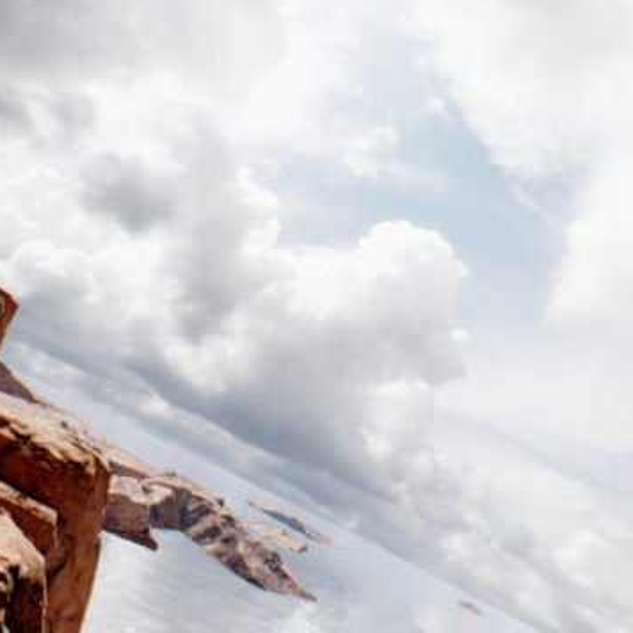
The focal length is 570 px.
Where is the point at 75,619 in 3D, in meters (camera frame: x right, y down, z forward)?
(-20.80, 25.07, 51.28)

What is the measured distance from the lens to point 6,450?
4616 centimetres

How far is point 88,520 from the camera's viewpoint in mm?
53162

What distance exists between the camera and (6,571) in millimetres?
30321

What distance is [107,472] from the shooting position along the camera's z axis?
5629 centimetres

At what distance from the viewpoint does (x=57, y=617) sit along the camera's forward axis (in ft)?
161

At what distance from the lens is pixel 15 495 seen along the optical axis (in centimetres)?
4436

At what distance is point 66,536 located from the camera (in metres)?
48.6

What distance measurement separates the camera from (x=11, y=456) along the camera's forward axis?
46.4 meters

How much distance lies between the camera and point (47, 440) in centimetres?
4994
